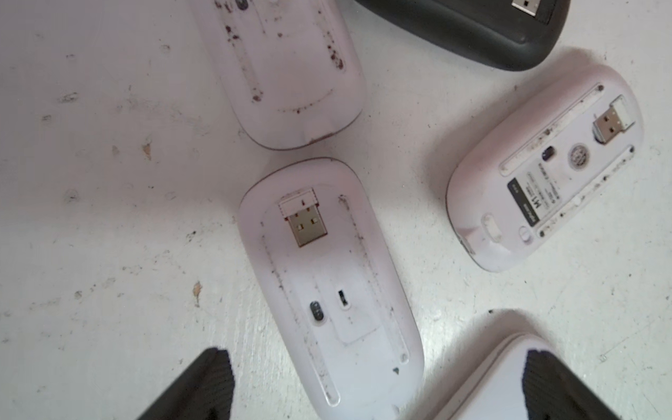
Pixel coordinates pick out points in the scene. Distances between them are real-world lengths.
[request] What distance is there between the spot at pixel [114, 144] and the spot at pixel [443, 56]?
[reply] Around 6 in.
[request] Checking: how far is the spot at pixel [514, 155] from the spot at pixel [337, 364]?
[reply] Around 4 in.
[request] Straight-line distance, the spot at pixel [375, 6] to the spot at pixel [228, 163]?
[reply] Around 4 in.
